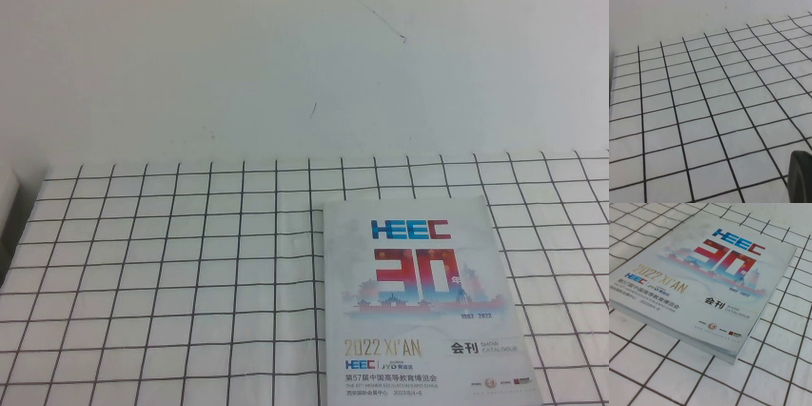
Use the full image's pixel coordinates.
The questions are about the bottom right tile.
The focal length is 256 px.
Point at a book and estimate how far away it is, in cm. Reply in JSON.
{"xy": [702, 279], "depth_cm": 38.0}
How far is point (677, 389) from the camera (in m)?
0.272
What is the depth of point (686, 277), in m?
0.376
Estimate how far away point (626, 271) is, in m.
0.361
